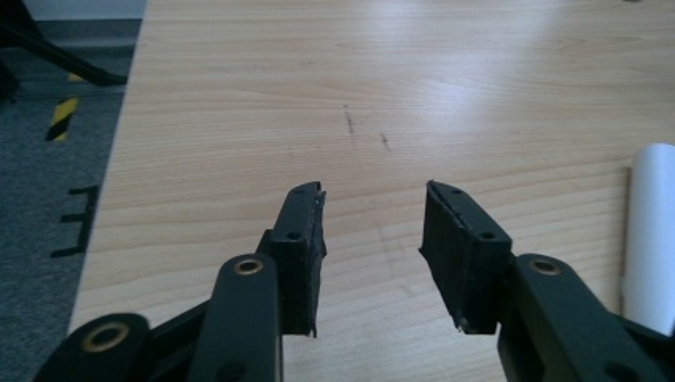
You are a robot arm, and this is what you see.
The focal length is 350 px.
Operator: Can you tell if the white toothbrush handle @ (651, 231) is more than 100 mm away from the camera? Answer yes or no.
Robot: Yes.
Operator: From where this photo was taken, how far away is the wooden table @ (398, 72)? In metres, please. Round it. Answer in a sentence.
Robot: Seen from the camera, the wooden table @ (398, 72) lies at a depth of 0.29 m.
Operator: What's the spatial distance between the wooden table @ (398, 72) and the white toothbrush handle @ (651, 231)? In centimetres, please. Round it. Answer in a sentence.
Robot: As the crow flies, the wooden table @ (398, 72) to the white toothbrush handle @ (651, 231) is 20 cm.
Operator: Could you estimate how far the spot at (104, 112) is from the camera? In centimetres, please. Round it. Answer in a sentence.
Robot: From the lens, the spot at (104, 112) is about 110 cm away.
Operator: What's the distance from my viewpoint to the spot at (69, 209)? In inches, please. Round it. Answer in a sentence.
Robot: Along the camera's viewing axis, the spot at (69, 209) is 35 in out.
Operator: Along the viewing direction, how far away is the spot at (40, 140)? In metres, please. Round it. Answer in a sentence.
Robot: The spot at (40, 140) has a depth from the camera of 1.01 m.
